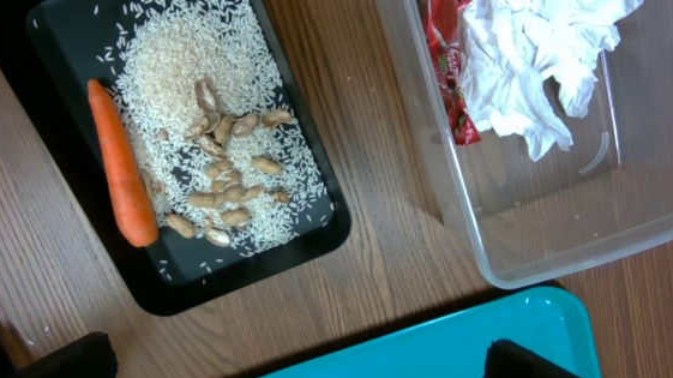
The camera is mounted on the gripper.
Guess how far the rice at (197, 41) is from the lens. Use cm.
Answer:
29.6
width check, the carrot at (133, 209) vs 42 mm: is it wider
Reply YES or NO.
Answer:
NO
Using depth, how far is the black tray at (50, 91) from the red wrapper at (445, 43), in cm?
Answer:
29.9
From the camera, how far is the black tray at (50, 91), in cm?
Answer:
30.1
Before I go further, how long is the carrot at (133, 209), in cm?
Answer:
13.4
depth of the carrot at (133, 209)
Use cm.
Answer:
30.8
